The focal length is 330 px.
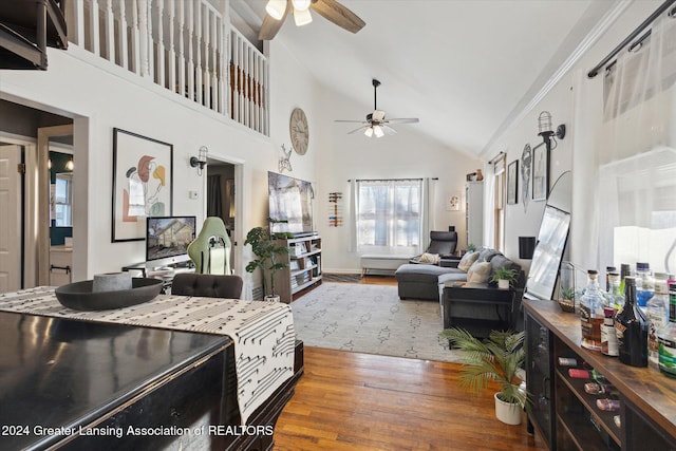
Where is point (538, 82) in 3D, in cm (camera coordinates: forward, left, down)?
(288, -175, -125)

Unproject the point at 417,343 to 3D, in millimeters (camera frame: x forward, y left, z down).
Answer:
(3348, -810, 1202)

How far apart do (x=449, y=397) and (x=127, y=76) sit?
3.61 metres

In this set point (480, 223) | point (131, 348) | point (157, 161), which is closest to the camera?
point (131, 348)

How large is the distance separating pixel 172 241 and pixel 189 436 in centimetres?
289

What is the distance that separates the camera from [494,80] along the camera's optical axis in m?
3.20

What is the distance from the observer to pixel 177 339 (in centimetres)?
80

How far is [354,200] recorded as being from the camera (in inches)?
298

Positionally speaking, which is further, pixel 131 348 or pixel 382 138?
pixel 382 138

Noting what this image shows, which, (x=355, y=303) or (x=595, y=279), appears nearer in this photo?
(x=595, y=279)

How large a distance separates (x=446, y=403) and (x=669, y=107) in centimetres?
203

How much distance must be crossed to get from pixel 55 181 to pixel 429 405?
4604 millimetres

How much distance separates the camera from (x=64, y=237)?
3.99 metres

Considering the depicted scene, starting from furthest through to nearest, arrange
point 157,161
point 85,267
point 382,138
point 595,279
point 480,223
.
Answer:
point 382,138 → point 480,223 → point 157,161 → point 85,267 → point 595,279

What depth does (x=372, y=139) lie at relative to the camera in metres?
7.51

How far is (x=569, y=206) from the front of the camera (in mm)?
2277

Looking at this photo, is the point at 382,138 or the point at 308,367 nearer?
the point at 308,367

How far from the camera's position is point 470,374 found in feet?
6.79

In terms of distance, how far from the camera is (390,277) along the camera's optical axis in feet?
23.4

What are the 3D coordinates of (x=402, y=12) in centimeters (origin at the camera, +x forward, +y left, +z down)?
(281, -55, -182)

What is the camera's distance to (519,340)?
220 cm

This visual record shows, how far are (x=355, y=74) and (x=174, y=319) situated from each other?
5.27 metres

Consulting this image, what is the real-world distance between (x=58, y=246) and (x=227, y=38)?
3143mm
